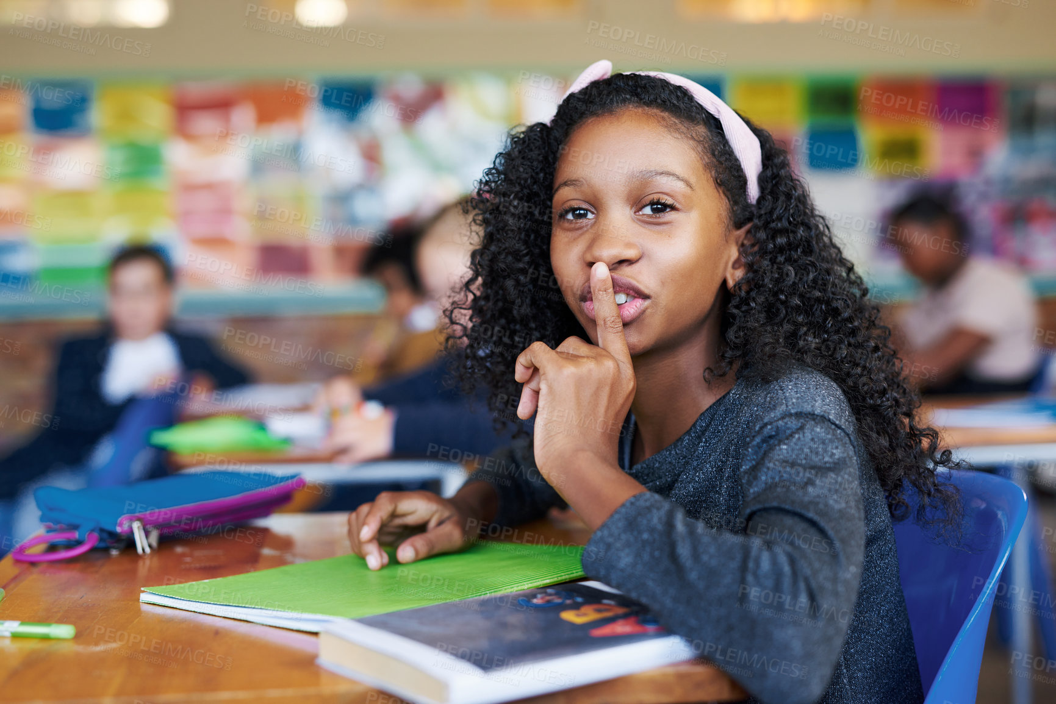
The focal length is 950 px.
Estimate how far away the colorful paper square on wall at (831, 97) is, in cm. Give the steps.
Edge pixels: (806, 100), (857, 100)
Real size ≈ 26.7 cm
Size in pixels = 857 - 806 = 51 px
Depth = focal length × real size / size in pixels = 950 × 26.7 / 51 = 497.4 cm
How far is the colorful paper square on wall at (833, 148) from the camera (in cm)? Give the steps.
Edge pixels: (806, 148), (859, 148)
Real size ≈ 27.6 cm
Size in pixels = 859 - 806 = 53 px
Depth = focal length × real size / size in pixels = 950 × 27.6 / 53 = 494.7 cm
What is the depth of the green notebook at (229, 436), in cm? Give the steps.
Edge pixels: (150, 443), (288, 440)
Real size ≈ 33.2 cm
Size in pixels = √((288 - 150)² + (443 - 440)²) = 138 px
Depth = focal length × real size / size in pixels = 950 × 33.2 / 138 = 228.6 cm
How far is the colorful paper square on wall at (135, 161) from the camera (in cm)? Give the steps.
Edge pixels: (104, 161), (165, 161)
Real size ≈ 29.9 cm
Size in pixels = 165 - 104 = 61 px
Depth = focal length × real size / size in pixels = 950 × 29.9 / 61 = 465.7 cm
